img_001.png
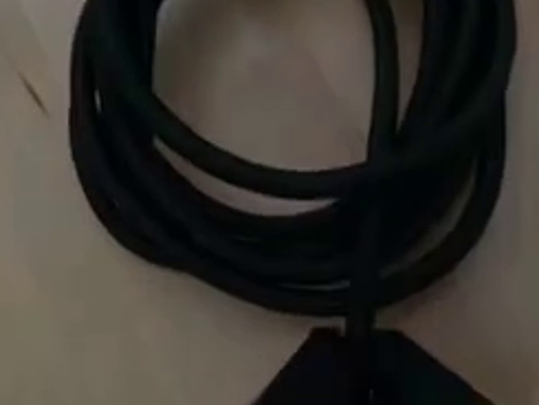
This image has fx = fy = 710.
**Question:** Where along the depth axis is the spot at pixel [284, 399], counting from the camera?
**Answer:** 79 millimetres

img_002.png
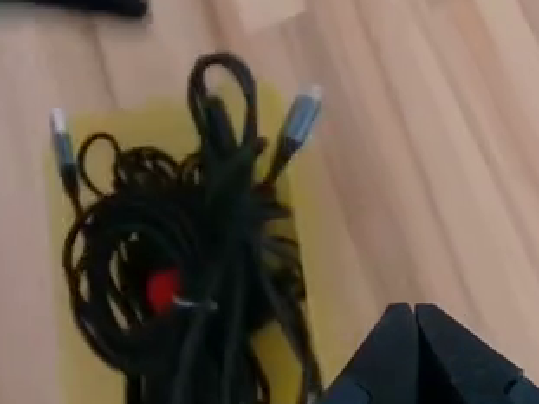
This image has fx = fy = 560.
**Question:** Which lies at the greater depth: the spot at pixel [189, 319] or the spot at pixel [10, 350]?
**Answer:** the spot at pixel [10, 350]

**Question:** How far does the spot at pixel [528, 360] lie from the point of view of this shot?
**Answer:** 283 millimetres

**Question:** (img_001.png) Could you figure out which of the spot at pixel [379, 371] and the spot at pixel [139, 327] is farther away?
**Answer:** the spot at pixel [139, 327]

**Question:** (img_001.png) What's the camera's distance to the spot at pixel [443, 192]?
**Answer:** 119 millimetres

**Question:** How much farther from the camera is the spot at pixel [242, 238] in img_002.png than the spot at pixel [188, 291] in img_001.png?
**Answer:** 170 millimetres

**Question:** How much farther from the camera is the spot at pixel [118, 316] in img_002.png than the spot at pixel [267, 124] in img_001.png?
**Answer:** 175 millimetres

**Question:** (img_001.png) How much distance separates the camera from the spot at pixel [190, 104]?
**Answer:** 141 millimetres

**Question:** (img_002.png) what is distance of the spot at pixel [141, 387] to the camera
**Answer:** 302 millimetres

